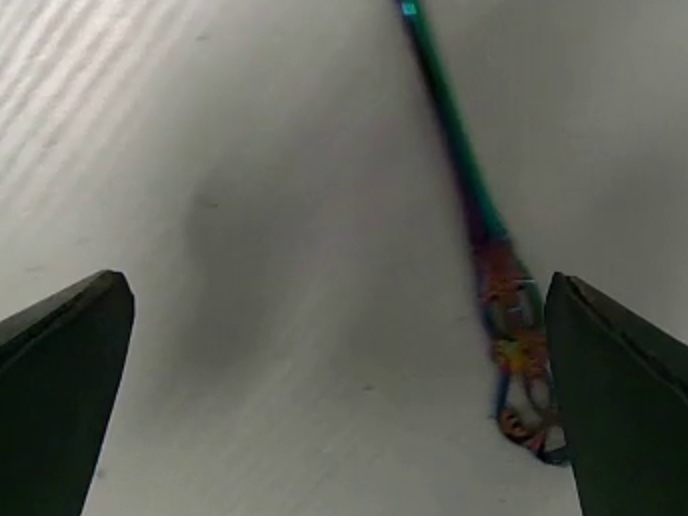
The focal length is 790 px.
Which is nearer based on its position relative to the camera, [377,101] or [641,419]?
[641,419]

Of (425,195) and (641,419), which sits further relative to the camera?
(425,195)

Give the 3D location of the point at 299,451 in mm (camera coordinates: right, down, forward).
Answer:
(-11, 48, 198)

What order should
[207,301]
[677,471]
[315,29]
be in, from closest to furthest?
[677,471]
[315,29]
[207,301]

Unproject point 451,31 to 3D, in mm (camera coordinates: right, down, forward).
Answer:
(23, -48, 164)

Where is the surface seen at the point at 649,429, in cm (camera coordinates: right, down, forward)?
(3.9, 2.2, 9.9)

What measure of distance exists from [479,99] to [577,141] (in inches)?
0.99

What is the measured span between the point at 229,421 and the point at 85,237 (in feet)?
0.184

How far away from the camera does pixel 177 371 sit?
188mm

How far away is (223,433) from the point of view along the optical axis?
7.66 inches

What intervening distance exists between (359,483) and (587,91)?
0.111 metres

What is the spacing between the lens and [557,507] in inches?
8.21

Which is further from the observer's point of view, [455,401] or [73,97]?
[455,401]

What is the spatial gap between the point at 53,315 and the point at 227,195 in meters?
0.060

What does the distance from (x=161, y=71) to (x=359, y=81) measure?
42 millimetres

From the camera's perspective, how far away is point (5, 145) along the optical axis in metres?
0.167

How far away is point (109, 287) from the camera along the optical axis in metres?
0.141

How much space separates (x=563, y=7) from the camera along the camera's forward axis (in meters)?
0.163

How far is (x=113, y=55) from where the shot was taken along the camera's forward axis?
0.161 meters

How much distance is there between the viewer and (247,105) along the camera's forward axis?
167 mm

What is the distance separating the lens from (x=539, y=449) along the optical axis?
0.660 feet

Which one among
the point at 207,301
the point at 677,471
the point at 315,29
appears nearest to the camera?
the point at 677,471

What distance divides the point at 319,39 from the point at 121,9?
4.1cm
